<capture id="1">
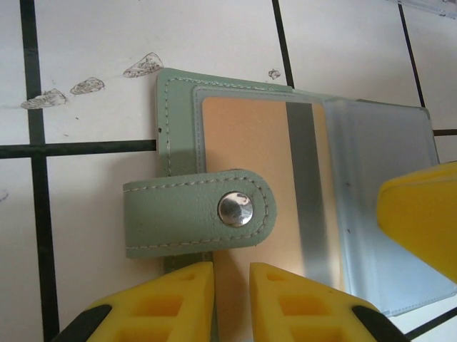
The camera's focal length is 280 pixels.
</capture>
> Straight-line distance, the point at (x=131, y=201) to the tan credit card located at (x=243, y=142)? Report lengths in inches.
Approximately 1.8 inches
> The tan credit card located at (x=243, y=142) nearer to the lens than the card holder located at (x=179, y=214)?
No
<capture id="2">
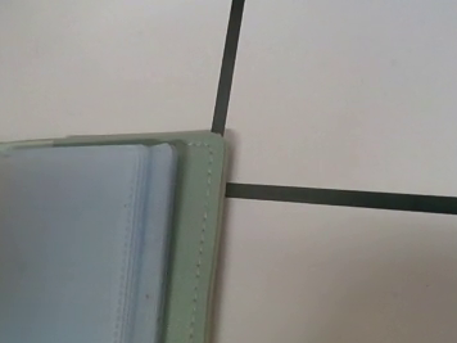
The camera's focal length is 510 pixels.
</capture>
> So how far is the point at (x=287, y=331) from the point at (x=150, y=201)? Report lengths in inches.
Approximately 2.0 inches
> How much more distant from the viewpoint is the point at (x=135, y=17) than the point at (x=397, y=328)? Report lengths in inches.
Approximately 2.0 inches
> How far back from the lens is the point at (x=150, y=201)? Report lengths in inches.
Approximately 5.4 inches
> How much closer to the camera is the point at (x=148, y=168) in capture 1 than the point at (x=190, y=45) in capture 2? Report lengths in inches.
2.2 inches
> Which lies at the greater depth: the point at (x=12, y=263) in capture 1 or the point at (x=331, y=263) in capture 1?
The point at (x=331, y=263) in capture 1
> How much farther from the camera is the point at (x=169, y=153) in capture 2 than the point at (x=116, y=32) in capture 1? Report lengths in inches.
1.6 inches
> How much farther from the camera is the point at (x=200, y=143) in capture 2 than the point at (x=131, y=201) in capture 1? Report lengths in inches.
2.5 inches
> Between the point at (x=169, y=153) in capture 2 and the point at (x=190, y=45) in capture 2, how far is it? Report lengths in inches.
Approximately 1.3 inches
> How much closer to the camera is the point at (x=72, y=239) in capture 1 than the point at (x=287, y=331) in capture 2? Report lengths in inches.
1.4 inches
